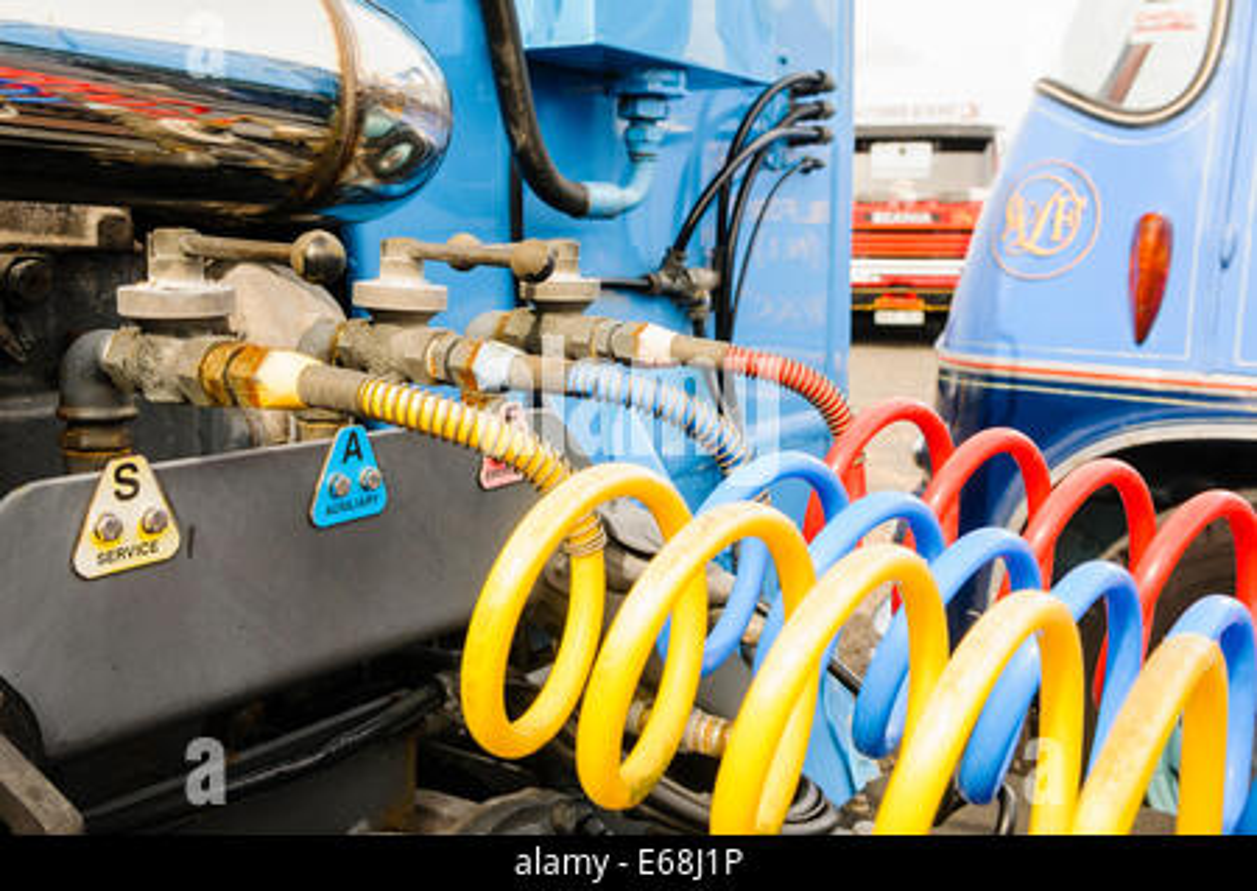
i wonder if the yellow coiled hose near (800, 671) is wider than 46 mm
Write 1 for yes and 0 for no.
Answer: 1
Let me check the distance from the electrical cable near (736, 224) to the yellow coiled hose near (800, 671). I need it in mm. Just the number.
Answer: 730
